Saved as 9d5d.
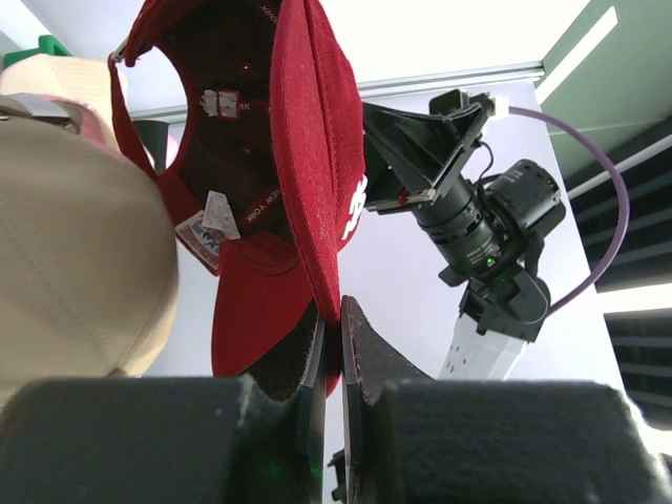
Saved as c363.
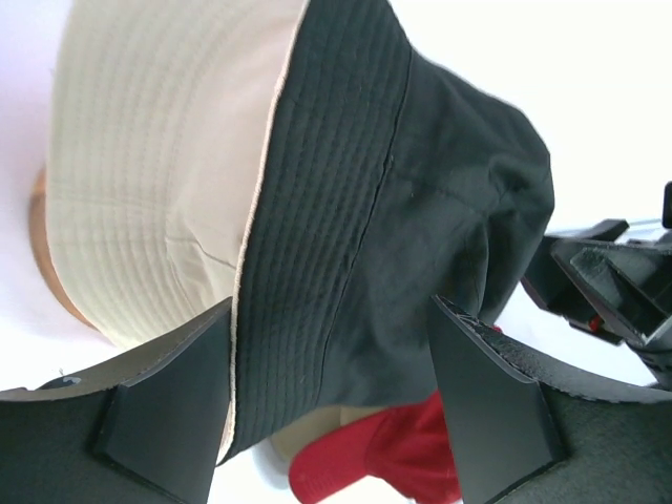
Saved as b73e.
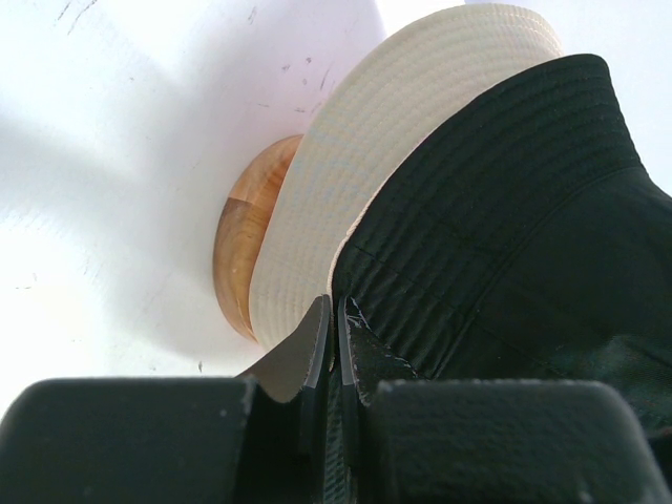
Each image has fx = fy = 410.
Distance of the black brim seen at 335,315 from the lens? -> 5.0 inches
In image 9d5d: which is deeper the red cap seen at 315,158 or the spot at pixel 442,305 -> the spot at pixel 442,305
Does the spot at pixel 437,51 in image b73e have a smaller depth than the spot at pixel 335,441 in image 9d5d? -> yes
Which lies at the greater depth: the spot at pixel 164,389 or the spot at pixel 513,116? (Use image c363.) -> the spot at pixel 513,116
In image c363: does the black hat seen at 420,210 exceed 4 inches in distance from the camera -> yes
